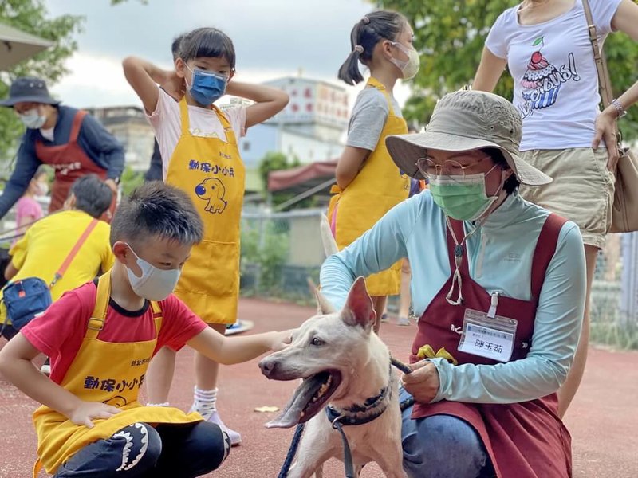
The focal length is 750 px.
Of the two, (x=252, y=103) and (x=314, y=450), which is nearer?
(x=314, y=450)

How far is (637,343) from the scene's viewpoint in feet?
27.3

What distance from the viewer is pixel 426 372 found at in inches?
91.1

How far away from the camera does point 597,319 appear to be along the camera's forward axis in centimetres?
886

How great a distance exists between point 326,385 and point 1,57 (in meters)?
7.01

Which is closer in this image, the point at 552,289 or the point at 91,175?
the point at 552,289

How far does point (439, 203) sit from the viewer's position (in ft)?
8.02

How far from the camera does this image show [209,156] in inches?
146

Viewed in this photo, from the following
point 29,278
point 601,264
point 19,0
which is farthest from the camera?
point 19,0

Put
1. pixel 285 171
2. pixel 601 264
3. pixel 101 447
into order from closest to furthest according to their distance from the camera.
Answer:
pixel 101 447 → pixel 601 264 → pixel 285 171

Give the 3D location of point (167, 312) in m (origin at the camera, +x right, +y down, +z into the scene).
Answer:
(-0.55, 0.27, 2.74)

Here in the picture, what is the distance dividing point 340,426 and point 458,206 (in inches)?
31.3

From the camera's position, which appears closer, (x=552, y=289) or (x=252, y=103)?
(x=552, y=289)

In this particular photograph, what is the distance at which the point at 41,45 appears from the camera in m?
7.86

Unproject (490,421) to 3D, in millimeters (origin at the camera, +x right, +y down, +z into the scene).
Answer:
(556, 592, 2430)

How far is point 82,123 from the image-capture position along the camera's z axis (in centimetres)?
562

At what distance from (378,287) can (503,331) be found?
1.46 meters

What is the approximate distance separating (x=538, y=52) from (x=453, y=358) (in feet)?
5.57

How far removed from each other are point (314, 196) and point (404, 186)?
18099 mm

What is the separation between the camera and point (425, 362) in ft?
7.72

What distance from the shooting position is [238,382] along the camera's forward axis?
5488 mm

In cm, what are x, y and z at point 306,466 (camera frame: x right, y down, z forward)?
(-4, 74, 242)

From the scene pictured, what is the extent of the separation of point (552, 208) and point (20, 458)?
106 inches
